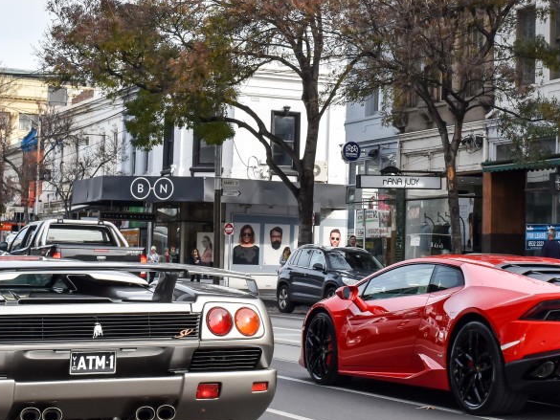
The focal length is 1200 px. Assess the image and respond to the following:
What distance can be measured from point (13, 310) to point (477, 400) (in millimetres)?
4520

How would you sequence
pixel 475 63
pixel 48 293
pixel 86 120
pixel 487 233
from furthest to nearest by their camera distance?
pixel 86 120, pixel 487 233, pixel 475 63, pixel 48 293

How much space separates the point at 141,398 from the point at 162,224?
140ft

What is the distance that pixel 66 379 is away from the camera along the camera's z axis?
6.71m

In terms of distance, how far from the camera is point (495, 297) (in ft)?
31.7

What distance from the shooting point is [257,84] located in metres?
49.1

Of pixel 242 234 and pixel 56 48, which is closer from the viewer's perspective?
pixel 56 48

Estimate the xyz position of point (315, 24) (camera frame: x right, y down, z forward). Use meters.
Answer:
(0.86, -4.51, 29.09)

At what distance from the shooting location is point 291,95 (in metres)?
49.7

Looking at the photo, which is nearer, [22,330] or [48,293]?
[22,330]

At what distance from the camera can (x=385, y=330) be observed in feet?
36.7

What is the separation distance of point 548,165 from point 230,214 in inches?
801

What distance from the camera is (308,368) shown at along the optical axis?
12.7m

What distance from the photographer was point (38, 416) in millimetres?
6719

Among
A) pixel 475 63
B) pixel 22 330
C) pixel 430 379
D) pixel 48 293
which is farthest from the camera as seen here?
pixel 475 63

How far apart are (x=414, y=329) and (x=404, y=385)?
4.53 feet

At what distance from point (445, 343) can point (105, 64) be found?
23302 mm

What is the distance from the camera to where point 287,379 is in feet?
42.3

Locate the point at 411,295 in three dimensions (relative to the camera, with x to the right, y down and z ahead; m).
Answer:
(1.20, 0.78, 11.03)

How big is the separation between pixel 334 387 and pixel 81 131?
4800cm

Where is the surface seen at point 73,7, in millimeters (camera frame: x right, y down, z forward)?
(-5866, -5780, 34571)

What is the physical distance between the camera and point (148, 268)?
294 inches

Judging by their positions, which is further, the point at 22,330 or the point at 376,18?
the point at 376,18
